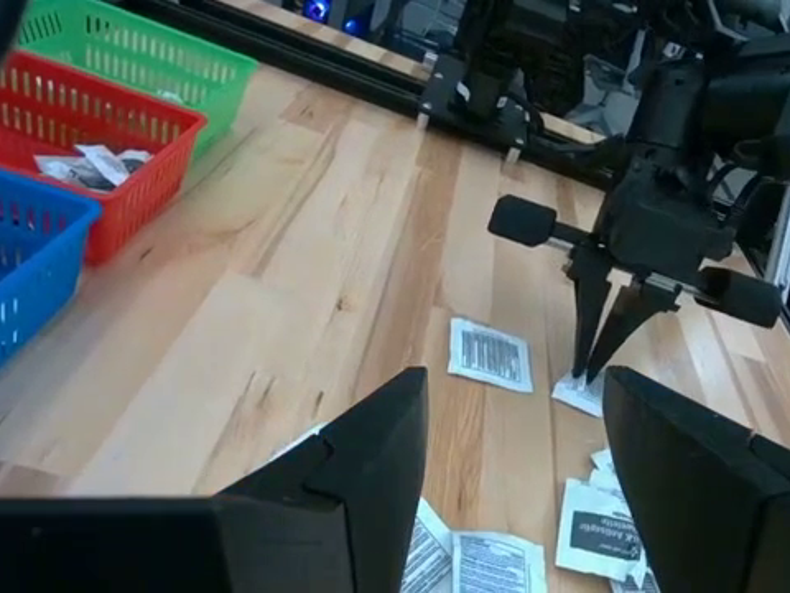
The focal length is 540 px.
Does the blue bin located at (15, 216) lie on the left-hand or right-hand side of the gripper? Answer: left
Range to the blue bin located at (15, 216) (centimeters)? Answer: 25.7 centimetres
